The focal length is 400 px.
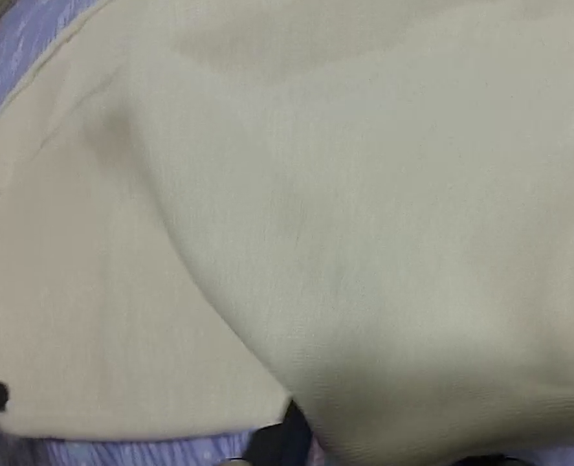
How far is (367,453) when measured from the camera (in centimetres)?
8.9

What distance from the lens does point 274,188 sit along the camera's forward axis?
0.417 feet

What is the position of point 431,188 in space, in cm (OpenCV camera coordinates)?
(4.2, -1.4, 11.2)

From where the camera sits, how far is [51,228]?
8.37 inches

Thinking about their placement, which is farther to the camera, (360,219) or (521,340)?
(360,219)

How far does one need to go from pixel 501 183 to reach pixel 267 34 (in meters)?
0.112

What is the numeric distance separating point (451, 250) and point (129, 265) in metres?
0.137

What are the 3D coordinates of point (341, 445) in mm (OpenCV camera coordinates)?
(13, 55, 93)

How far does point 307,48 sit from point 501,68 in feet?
0.242

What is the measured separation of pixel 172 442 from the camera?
0.141 metres

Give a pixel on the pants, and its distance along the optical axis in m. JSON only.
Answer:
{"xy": [398, 164], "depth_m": 0.118}

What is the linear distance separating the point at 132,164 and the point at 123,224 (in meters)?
0.030

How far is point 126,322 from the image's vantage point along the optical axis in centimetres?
16.5

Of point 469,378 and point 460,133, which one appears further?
point 460,133

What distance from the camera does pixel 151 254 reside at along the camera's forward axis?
168 millimetres

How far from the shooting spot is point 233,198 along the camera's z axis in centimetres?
13.1

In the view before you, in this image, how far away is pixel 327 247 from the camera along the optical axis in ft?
0.376
